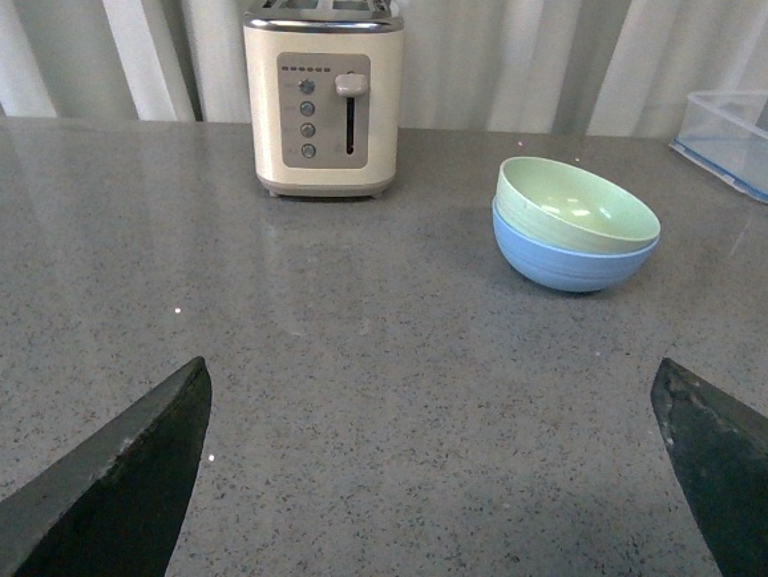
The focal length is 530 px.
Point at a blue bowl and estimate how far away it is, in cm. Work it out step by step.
Pixel: (556, 267)
Endpoints: (495, 238), (635, 270)
Size in the image = √((635 - 495)² + (270 - 238)²) = 144 px
True size ≈ 11.0 cm
Distance = focal length · true size / size in the image = 530 · 11.0 / 144 = 40.5 cm
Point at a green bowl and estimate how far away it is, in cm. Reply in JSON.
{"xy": [565, 198], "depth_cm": 49.7}
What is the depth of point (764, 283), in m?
0.47
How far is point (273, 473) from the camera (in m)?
0.29
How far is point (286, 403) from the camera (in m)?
0.33
